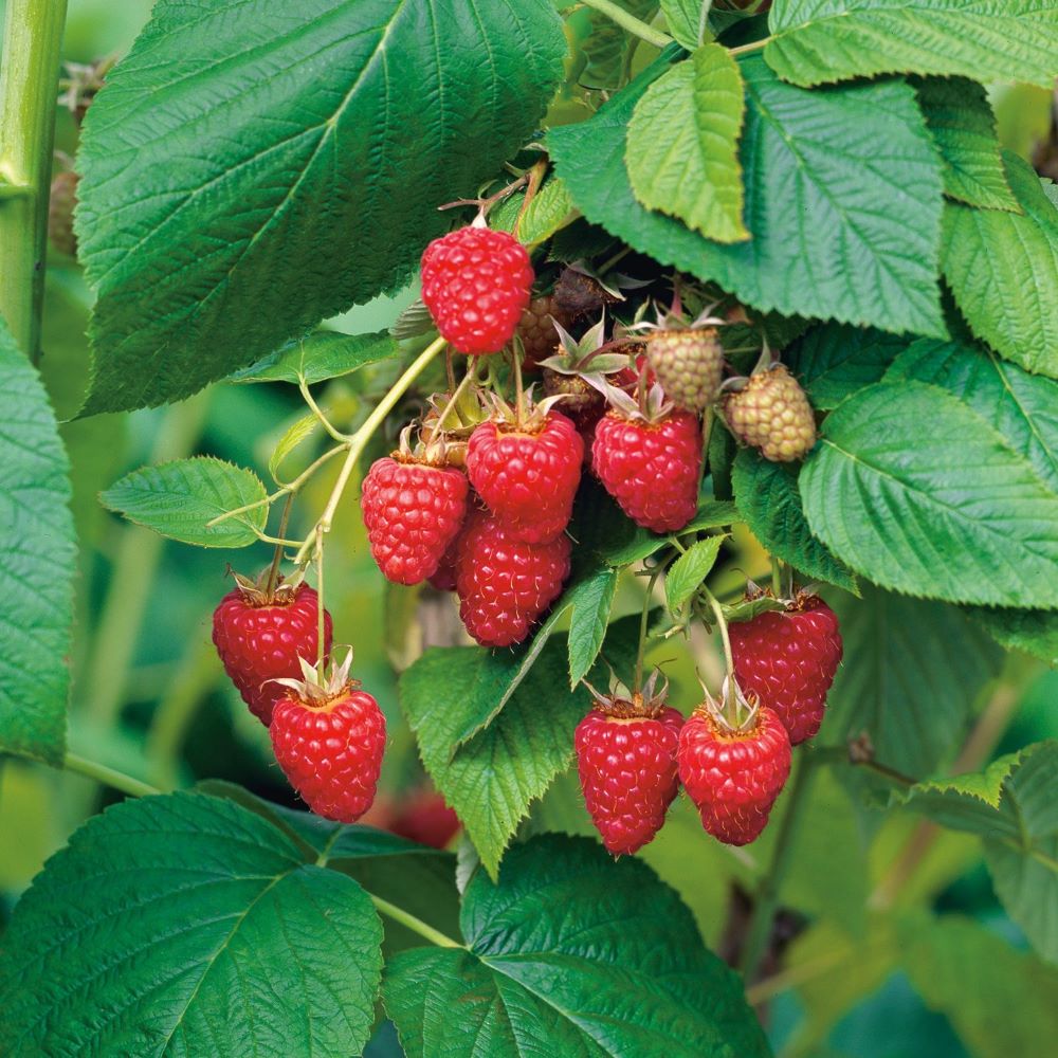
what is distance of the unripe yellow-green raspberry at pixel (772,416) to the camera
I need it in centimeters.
34.7

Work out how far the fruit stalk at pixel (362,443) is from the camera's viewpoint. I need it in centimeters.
36.9

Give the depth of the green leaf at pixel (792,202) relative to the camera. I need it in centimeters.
33.5

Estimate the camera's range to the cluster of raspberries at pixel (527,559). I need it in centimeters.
36.6

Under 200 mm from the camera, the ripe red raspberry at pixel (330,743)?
no

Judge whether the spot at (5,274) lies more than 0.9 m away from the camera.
no

